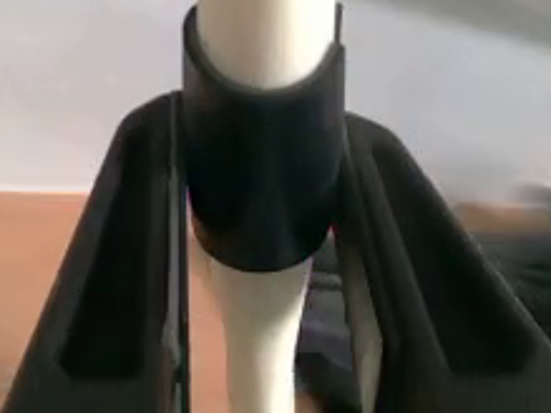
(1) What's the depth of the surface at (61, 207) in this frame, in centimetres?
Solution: 83.6 cm
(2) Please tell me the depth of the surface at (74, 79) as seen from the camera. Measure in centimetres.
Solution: 78.6 cm
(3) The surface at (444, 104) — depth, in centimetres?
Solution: 116.5 cm
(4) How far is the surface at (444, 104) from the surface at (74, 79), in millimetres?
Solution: 574 mm
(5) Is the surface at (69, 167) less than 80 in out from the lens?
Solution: yep
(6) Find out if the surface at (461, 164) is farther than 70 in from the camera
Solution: nope
